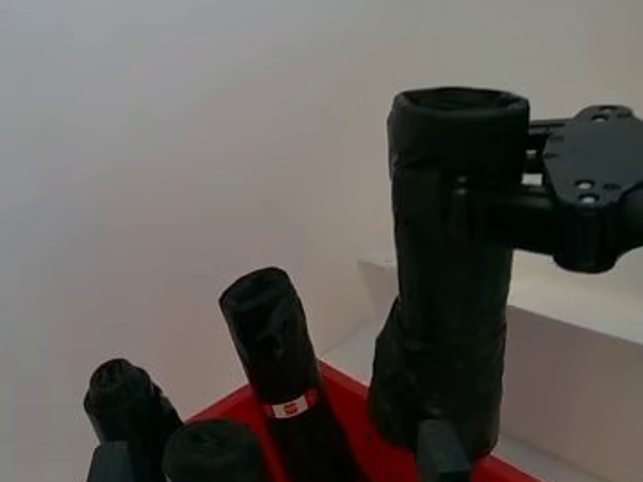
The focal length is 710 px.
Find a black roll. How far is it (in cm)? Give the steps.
Pixel: (261, 306)
Opposite edges: (259, 401), (321, 378)
Span in pixels = √((321 − 259)² + (401 − 378)²) = 66 px
Physical span ≈ 4.0 cm
Distance from the camera = focal length × physical span ÷ span in pixels = 710 × 4.0 ÷ 66 = 43.0 cm
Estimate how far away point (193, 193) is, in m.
0.546
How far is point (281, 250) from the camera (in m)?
0.595
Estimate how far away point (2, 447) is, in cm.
50.5
